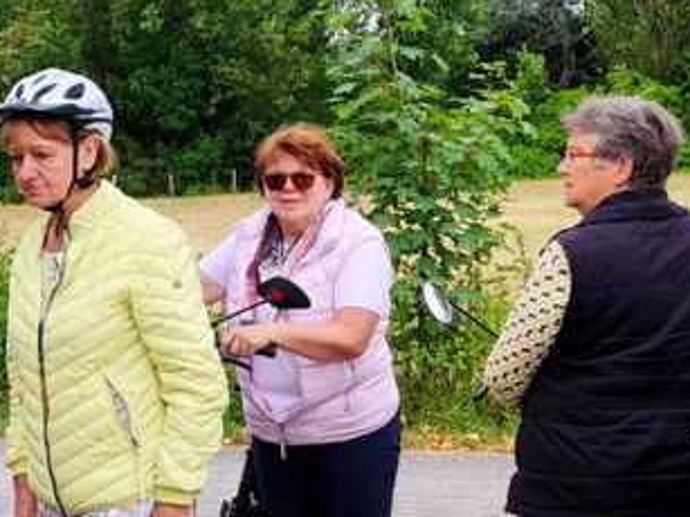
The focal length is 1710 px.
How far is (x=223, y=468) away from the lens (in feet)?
34.1

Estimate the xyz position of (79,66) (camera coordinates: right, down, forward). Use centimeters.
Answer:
(-744, -547, 4811)

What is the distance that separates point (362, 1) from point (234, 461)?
10.8 feet

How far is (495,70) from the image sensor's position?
39.6 ft

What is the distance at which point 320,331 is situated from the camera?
4.58 meters

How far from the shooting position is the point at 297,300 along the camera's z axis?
435 cm

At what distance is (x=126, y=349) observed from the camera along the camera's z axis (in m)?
3.84

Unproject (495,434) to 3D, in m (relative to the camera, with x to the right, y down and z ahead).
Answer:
(0.98, 1.19, 11.96)

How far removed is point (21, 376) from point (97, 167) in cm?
53

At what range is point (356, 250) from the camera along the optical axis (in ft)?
15.8

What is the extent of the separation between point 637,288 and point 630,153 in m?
0.32

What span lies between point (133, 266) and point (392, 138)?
7.95 meters

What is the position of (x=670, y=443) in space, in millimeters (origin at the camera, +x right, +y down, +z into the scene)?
(670, 394, 3834)

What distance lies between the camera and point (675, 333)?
3.85m

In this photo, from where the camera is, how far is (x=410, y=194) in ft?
38.5

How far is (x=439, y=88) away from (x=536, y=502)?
8331 mm

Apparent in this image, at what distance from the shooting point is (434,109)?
11.9 meters
